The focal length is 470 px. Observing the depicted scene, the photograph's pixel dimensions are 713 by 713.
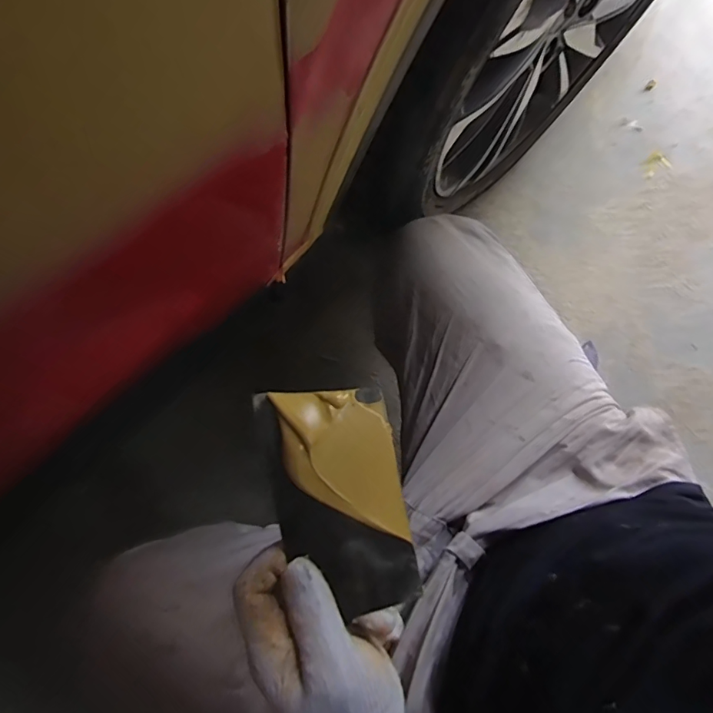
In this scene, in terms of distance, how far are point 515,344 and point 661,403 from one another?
48.3 centimetres

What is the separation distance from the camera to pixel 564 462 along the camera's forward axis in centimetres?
45.2

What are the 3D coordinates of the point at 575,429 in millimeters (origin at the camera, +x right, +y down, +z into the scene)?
(209, 70, 451)

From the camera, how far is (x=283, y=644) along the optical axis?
251 millimetres

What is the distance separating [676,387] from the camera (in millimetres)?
817

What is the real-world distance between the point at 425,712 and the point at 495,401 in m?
0.269

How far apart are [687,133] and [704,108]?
0.068m

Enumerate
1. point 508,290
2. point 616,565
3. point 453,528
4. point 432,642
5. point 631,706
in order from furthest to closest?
point 508,290
point 453,528
point 432,642
point 616,565
point 631,706

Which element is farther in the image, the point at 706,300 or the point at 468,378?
the point at 706,300

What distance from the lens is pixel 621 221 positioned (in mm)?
846

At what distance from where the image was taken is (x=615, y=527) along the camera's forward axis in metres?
0.368

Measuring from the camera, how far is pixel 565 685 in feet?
0.974

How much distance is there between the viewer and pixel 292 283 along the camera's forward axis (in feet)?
2.651

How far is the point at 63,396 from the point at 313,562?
39.9cm

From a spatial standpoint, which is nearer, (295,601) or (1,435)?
(295,601)

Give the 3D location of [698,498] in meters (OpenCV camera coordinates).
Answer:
(0.314, 0.130, 0.434)

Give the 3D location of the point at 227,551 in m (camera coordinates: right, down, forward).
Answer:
(-0.132, 0.198, 0.482)

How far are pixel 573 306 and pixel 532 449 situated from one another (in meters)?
0.459

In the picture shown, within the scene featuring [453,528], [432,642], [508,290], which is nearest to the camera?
[432,642]

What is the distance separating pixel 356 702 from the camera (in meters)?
0.235

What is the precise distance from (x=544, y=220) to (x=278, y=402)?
2.441 ft

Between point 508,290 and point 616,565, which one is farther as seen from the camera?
point 508,290

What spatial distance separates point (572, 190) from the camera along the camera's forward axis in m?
0.846
